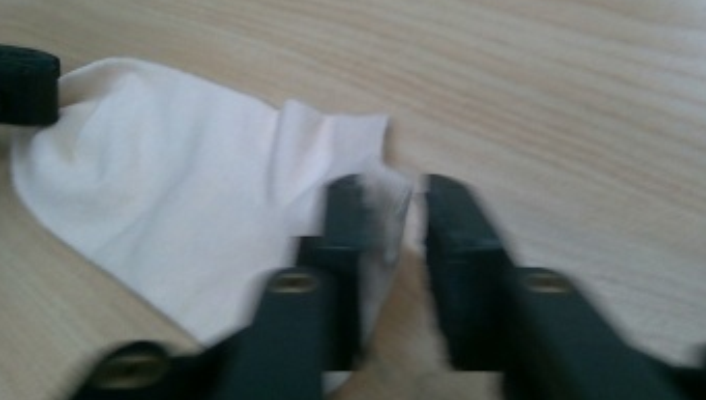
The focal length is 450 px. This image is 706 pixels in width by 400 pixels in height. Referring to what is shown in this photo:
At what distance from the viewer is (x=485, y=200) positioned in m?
0.133

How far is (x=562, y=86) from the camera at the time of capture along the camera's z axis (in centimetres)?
14.5

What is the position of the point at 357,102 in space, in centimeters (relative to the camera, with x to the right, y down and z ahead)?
(0.2, -3.6, 16.5)

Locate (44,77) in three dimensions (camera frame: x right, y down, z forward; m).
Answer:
(-0.125, -0.050, 0.181)

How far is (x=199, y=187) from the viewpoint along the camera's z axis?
16.2 cm

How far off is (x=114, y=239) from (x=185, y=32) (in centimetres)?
10.8

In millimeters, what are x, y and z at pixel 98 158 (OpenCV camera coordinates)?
(-103, -17, 181)

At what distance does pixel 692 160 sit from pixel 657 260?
0.033 meters

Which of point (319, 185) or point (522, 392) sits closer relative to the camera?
point (522, 392)

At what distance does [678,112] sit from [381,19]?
110mm

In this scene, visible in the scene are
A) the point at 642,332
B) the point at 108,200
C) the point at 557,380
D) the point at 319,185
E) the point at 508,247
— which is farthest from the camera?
the point at 108,200

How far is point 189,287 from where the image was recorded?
0.144 m

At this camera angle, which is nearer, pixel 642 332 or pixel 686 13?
pixel 642 332

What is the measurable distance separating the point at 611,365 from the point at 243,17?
0.204 meters

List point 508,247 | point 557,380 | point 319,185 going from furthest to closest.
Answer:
point 319,185
point 508,247
point 557,380

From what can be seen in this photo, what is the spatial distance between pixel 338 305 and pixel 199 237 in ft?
0.299

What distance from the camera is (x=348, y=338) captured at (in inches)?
3.01

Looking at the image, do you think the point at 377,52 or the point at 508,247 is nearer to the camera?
the point at 508,247

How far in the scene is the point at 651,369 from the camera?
0.174 feet

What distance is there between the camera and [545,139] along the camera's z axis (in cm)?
13.7

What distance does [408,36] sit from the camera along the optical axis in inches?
6.86

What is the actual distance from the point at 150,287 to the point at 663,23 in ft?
0.627

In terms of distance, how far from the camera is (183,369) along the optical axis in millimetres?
57
